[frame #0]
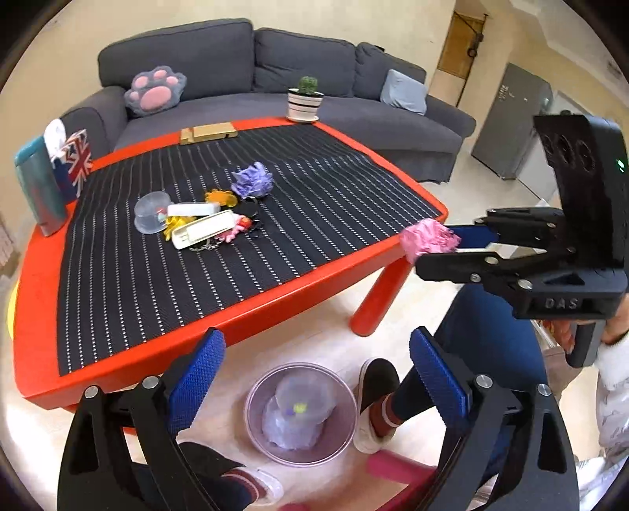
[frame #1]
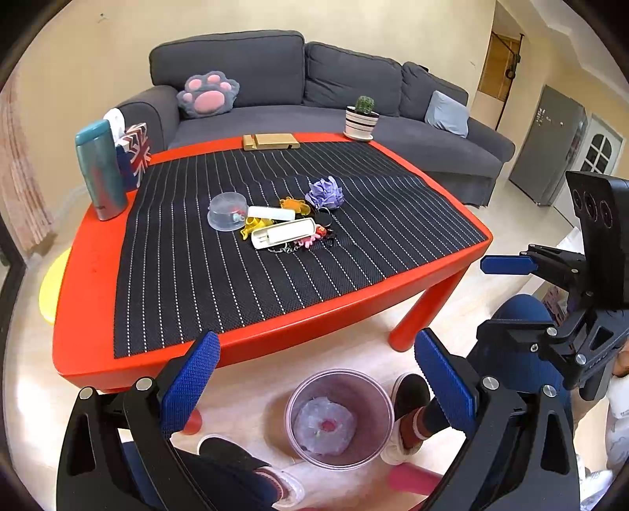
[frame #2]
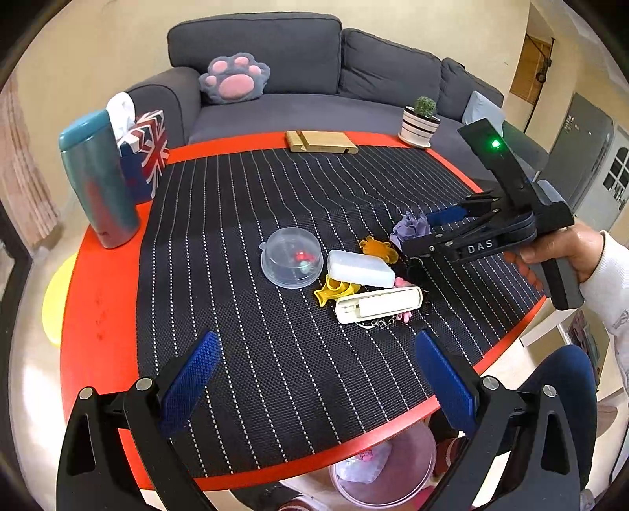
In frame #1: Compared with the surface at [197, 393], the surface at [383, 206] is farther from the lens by 0.299 m.
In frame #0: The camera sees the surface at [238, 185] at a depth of 0.293 m.
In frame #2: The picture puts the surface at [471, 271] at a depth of 0.264 m.
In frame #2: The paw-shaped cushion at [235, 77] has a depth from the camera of 0.662 m.
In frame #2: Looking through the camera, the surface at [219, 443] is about 0.126 m away.
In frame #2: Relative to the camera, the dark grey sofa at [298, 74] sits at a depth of 0.834 m.
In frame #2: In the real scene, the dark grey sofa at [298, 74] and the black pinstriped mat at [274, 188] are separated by 0.919 m, point to point.
